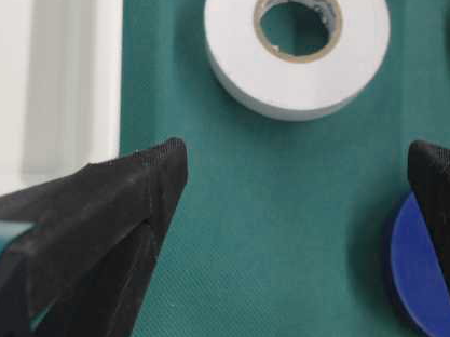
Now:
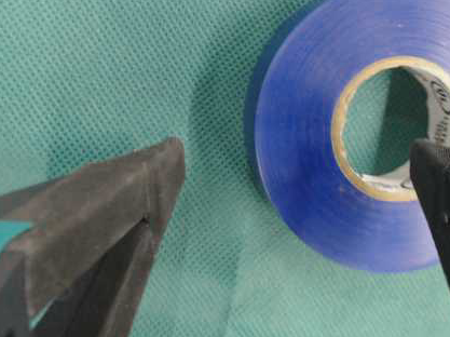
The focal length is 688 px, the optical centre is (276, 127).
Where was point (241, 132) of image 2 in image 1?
[380, 279]
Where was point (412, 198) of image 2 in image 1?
out of view
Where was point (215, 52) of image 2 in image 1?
[355, 229]
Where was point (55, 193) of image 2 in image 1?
on the gripper
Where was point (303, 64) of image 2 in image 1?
[414, 223]
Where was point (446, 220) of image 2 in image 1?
on the gripper
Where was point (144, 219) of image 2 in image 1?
on the gripper
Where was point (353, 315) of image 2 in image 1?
out of view
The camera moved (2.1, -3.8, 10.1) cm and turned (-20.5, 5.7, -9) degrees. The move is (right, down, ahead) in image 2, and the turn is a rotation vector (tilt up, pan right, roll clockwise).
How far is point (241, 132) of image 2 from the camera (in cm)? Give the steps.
Same point in image 1: (380, 279)
Lens distortion: small
Corrected for the turn = (380, 279) rotated by (20.5, -5.7, 9) degrees = (304, 39)
Shift in y = 39 - 132 = -93 px
Pixels from centre = 39 - 127 = -88 px
Depth = (focal length × move down - pixels from centre × move ahead) / shift = (688 × (-3.8) - (-88) × 10.1) / (-93) = (-2614.4 - (-888.8)) / (-93) = -1725.6 / (-93) = 18.6 cm
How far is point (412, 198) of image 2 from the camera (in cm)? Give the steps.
Same point in image 1: out of view, so can't triangulate
Depth ≈ 17.4 cm
